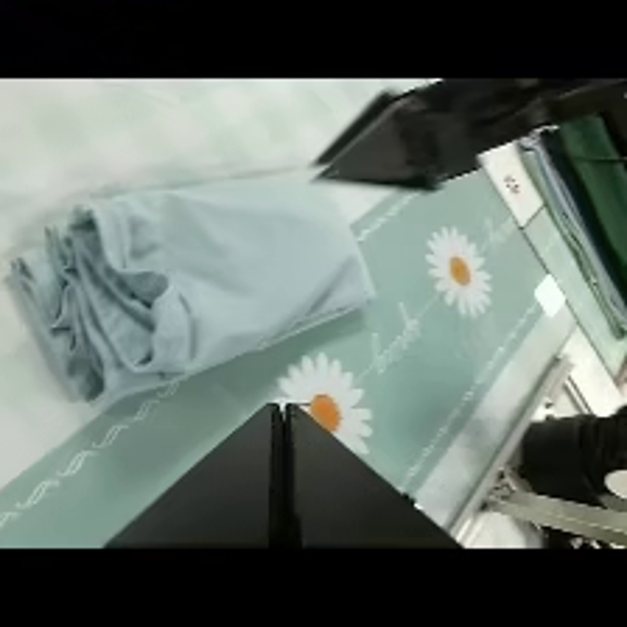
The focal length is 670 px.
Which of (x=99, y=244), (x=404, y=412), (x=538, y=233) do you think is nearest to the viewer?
(x=99, y=244)

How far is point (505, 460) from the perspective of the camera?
2.611 ft

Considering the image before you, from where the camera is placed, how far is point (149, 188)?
609mm

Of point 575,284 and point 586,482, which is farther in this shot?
point 575,284

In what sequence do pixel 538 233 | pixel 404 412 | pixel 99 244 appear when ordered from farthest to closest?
pixel 538 233 > pixel 404 412 > pixel 99 244

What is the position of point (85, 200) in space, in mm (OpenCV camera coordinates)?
(-175, -105, 569)

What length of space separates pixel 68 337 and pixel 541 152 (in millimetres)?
798

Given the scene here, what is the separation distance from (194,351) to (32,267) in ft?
0.468

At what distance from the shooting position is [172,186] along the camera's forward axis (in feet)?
2.060

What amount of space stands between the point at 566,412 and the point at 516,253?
0.762 ft

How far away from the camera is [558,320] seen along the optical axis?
0.971 metres

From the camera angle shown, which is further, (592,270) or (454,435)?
(592,270)

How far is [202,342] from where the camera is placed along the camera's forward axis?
1.714 feet

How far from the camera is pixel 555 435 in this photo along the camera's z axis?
0.779 metres

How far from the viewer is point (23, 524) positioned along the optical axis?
0.464m

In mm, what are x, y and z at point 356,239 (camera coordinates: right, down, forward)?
(73, -96, 759)

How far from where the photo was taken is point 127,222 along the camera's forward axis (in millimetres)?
532

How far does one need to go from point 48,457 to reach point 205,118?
14.57 inches

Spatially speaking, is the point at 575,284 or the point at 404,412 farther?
the point at 575,284

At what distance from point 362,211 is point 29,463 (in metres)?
0.466

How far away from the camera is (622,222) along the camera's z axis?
104.7cm

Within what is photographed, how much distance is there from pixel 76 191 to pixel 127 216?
0.218 feet

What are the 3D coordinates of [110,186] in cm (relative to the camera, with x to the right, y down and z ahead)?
(-15.9, -12.1, 58.8)
